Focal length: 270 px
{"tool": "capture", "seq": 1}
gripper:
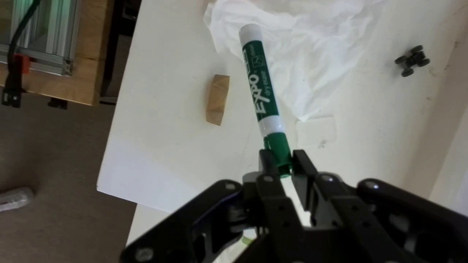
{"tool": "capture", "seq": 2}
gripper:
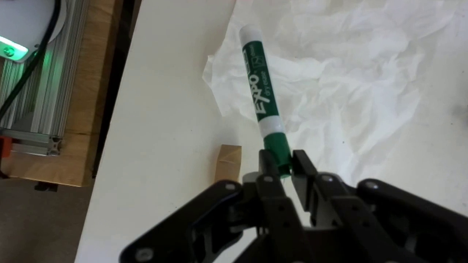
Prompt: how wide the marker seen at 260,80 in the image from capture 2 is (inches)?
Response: 0.6

